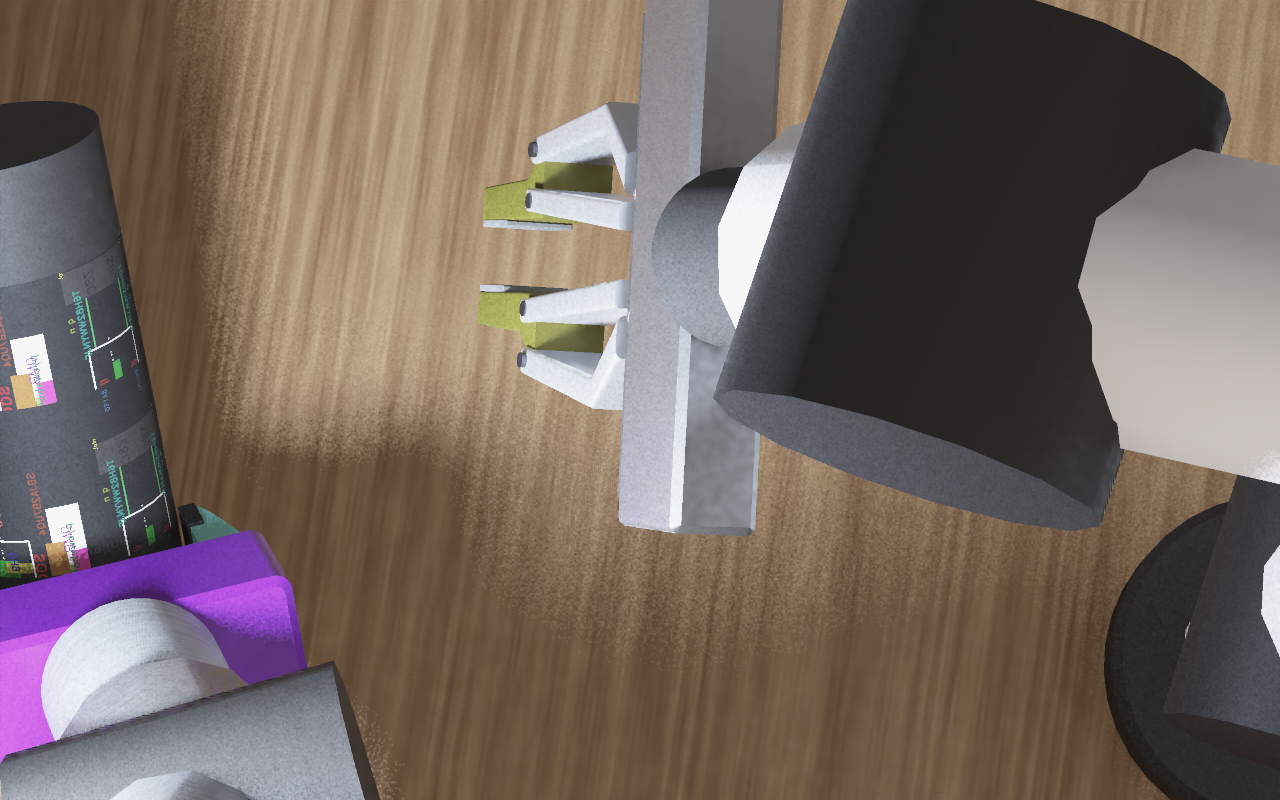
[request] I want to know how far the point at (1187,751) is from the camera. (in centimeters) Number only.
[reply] 159
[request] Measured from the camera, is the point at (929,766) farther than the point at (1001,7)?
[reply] yes
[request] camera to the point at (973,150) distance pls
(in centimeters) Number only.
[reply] 98
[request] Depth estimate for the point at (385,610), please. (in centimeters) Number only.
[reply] 164
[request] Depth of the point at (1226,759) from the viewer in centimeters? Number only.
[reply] 159
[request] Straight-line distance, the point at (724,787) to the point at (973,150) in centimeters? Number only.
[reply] 68
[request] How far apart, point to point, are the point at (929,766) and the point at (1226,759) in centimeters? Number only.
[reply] 11
